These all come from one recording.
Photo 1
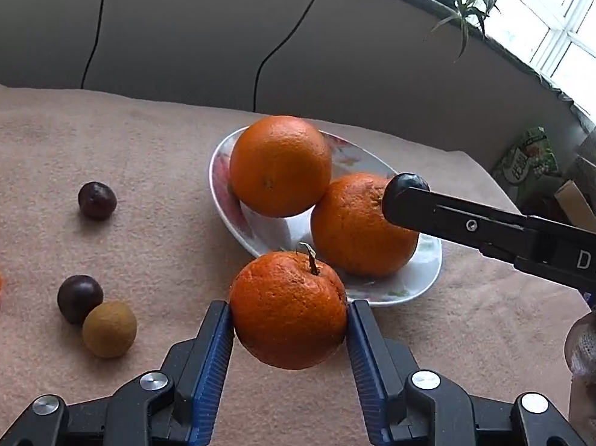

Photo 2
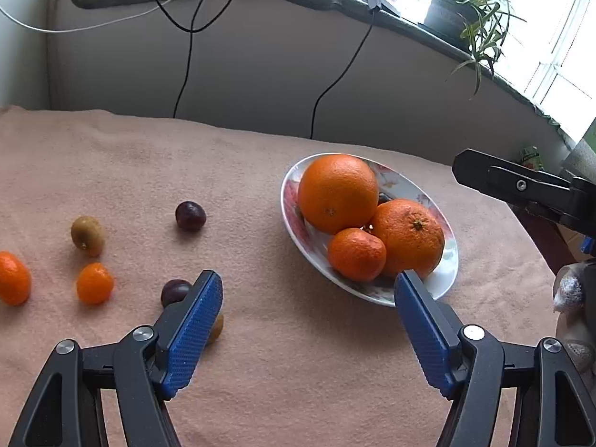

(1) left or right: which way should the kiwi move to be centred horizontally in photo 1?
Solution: right
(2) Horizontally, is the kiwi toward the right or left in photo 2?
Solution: left
